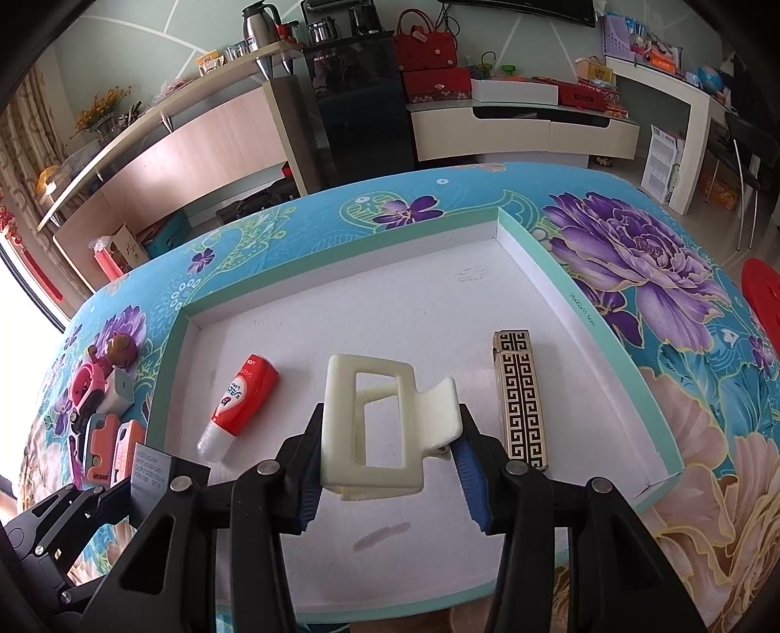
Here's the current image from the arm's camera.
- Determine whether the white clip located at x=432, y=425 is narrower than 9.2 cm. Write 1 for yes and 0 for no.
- 1
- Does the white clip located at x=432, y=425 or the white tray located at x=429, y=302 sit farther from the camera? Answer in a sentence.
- The white tray is more distant.
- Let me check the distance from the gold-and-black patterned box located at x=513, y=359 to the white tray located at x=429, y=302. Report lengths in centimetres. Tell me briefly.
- Close to 7.8 cm.
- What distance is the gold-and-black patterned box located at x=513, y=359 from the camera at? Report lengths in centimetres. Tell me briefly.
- Approximately 15.0 cm.
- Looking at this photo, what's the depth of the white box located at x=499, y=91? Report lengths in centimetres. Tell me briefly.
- Roughly 89.1 cm.
